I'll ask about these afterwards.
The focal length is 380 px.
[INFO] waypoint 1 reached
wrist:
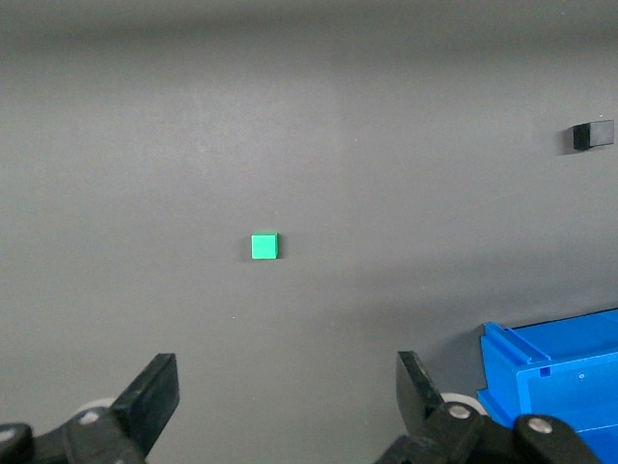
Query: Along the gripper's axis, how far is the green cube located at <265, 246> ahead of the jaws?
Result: around 40.9 cm
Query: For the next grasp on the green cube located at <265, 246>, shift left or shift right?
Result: left
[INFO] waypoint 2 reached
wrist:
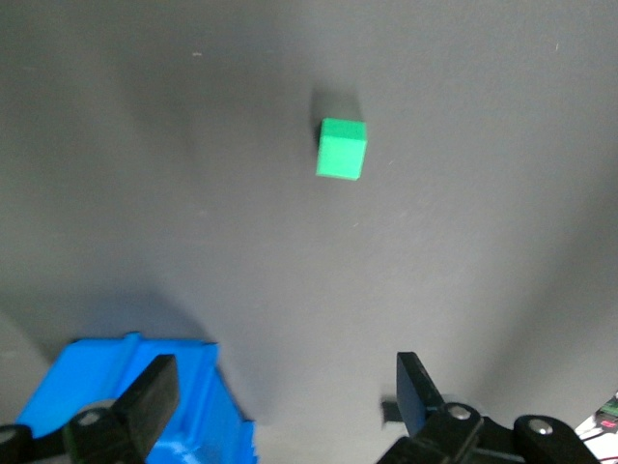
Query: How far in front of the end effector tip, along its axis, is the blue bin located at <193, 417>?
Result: around 28.8 cm
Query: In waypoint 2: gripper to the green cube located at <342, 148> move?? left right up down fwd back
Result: 3.4 cm to the right, 12.0 cm up, 14.8 cm forward
